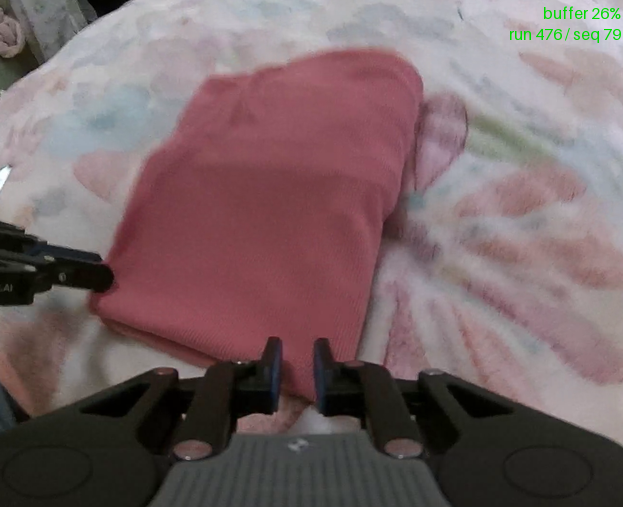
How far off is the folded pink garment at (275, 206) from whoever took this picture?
0.217 metres.

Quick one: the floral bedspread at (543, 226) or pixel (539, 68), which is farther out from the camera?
Pixel (539, 68).

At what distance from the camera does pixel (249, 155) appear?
0.231 metres.

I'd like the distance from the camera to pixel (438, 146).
0.257 metres.

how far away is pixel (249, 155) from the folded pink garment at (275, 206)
0.044 metres.

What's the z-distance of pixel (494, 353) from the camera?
0.167 metres.

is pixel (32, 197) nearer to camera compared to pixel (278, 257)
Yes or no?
No.

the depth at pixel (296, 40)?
0.422 metres.

